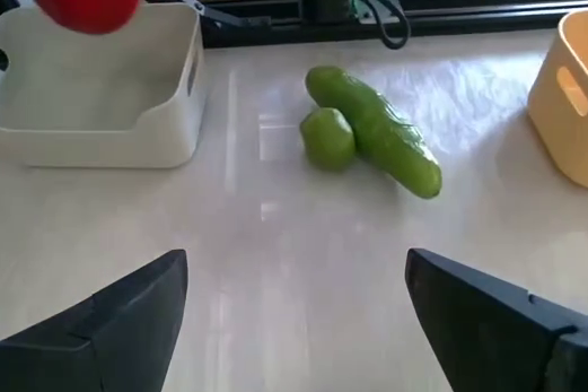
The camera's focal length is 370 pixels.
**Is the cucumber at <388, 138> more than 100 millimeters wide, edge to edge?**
No

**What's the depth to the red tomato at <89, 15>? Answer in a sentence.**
The red tomato at <89, 15> sits 8.9 inches from the camera.

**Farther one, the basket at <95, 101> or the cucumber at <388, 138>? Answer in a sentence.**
Given the basket at <95, 101> and the cucumber at <388, 138>, the farther one from the lens is the basket.

